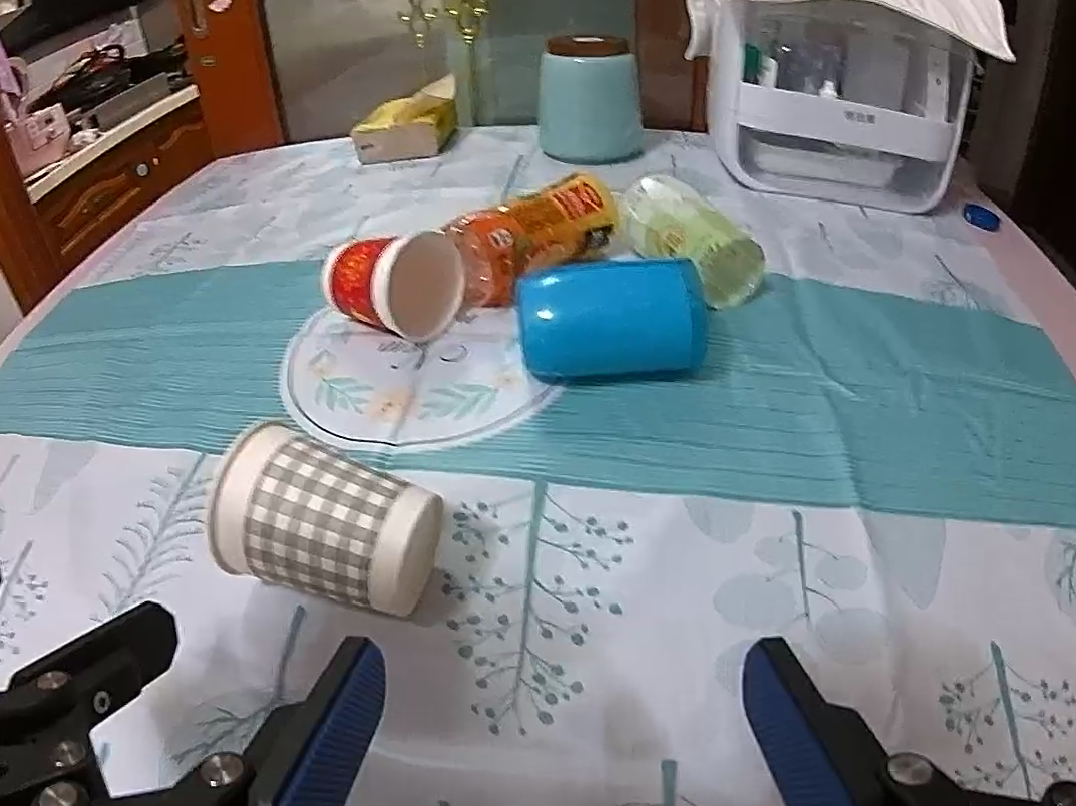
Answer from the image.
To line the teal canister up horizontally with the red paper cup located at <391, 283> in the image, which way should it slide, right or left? Left
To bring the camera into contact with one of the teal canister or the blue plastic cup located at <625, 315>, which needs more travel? The teal canister
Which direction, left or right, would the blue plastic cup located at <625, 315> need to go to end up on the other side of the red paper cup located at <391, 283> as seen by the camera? Left
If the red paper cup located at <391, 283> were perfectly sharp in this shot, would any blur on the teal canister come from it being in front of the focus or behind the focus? Behind the focus
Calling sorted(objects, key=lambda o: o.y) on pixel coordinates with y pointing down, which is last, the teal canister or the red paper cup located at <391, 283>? The red paper cup
